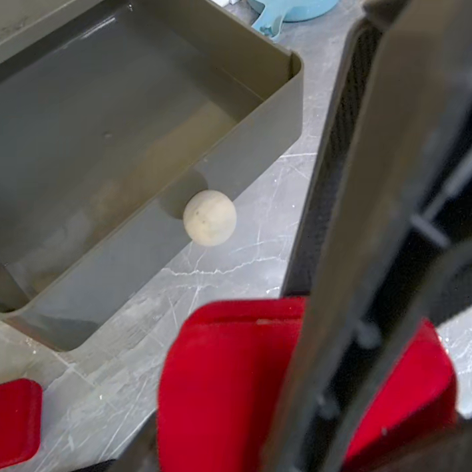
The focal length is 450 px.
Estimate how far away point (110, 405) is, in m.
0.354
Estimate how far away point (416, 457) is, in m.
0.065
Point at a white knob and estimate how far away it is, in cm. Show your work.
Position in the image: (211, 209)
Endpoints: (201, 192), (218, 244)
Size in the image = √((218 − 201)² + (244 − 192)²) = 55 px
Physical size ≈ 2.7 cm
Depth = focal length × physical size ÷ size in the image = 450 × 2.7 ÷ 55 = 22.1 cm
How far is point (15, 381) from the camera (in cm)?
34.3
